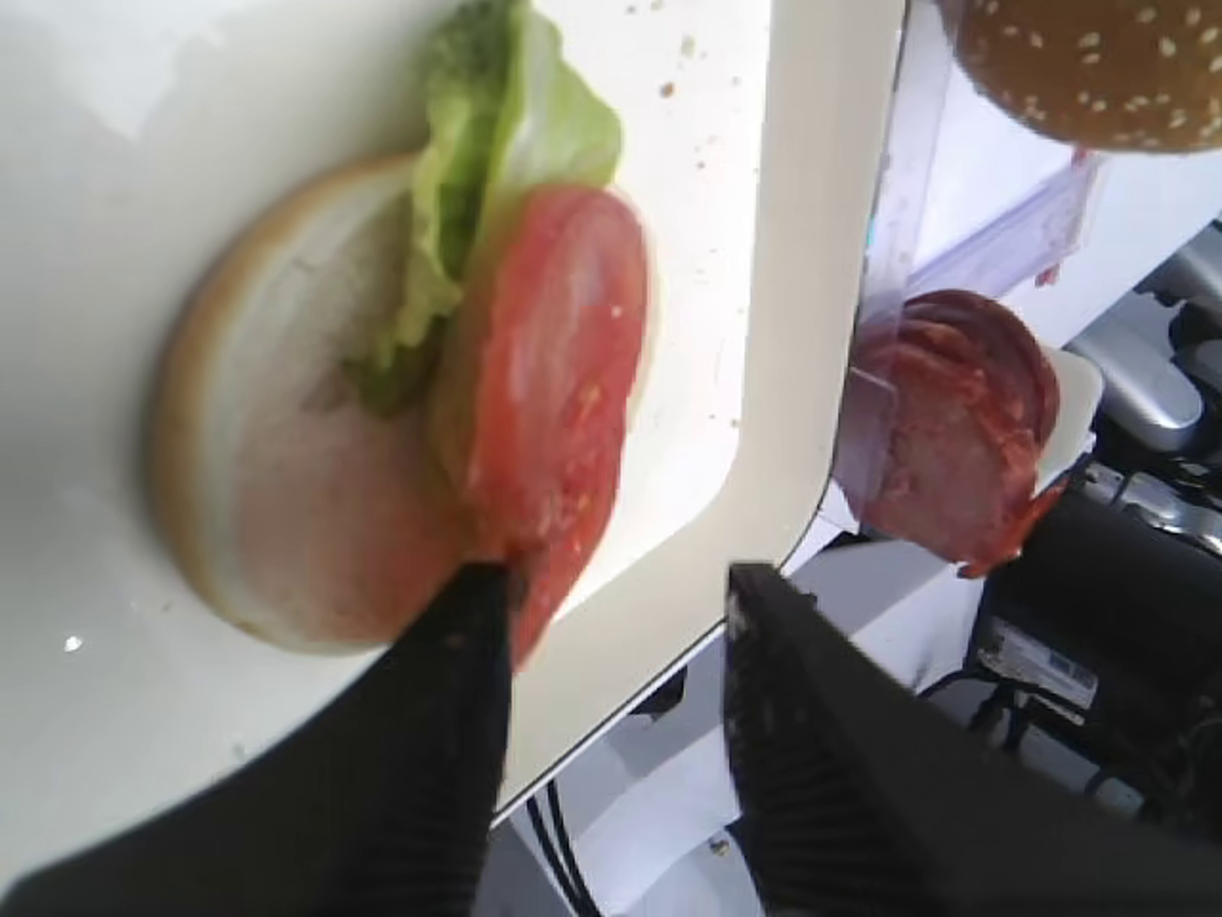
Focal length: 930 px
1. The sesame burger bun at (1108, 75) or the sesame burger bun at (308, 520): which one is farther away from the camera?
the sesame burger bun at (1108, 75)
